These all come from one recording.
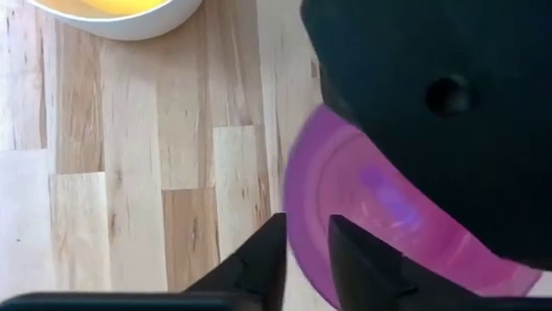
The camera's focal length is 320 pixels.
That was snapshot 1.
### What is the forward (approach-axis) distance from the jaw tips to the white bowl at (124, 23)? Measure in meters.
Around 0.139 m forward.

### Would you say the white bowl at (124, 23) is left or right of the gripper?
Going by the photo, left.

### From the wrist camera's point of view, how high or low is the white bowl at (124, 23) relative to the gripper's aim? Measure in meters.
0.082 m up.

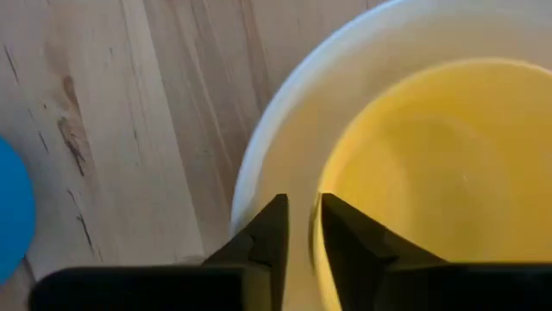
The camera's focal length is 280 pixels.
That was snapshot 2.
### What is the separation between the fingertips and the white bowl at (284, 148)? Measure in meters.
It measures 0.029 m.

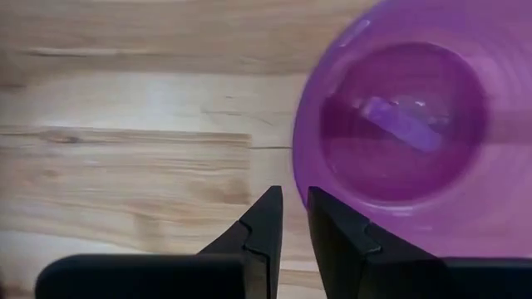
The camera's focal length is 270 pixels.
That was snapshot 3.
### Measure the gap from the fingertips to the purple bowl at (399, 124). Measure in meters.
Around 0.082 m to the purple bowl at (399, 124).

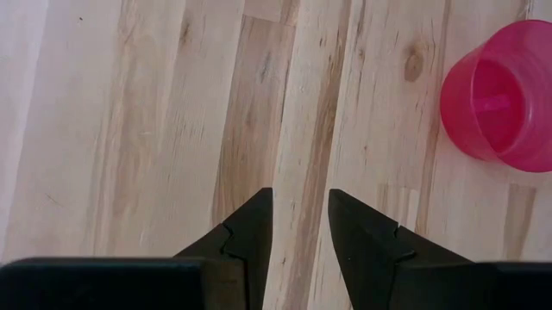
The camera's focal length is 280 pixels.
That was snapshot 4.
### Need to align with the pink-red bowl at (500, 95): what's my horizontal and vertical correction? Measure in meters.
You'd go 0.196 m right and 0.023 m up.

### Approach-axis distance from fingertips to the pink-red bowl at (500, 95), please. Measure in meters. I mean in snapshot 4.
The pink-red bowl at (500, 95) is 0.166 m ahead.

